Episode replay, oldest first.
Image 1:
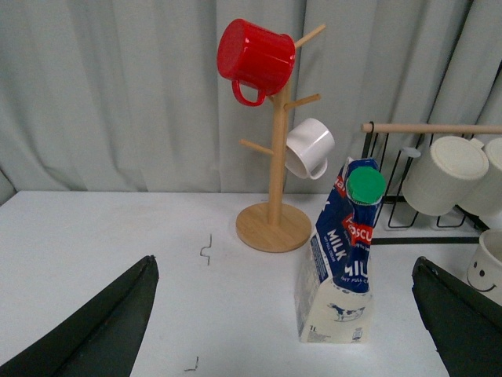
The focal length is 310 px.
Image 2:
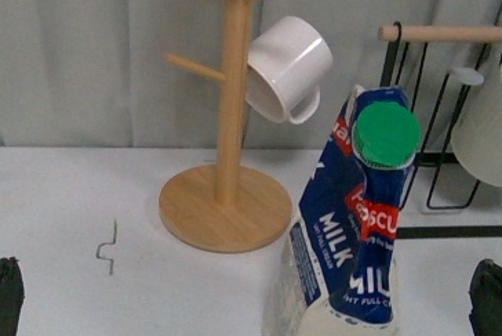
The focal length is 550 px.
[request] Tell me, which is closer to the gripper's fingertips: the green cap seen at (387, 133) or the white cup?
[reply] green cap
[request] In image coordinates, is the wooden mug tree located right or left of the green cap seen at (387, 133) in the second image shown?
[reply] left
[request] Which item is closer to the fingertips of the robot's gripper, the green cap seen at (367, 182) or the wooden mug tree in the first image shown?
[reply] green cap
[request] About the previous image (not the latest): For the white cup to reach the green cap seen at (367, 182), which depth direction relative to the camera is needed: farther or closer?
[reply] closer
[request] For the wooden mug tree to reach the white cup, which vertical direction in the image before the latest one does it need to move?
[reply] up
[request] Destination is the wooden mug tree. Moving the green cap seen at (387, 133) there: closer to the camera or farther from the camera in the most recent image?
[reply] farther
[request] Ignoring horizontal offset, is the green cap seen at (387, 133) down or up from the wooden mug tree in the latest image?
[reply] up
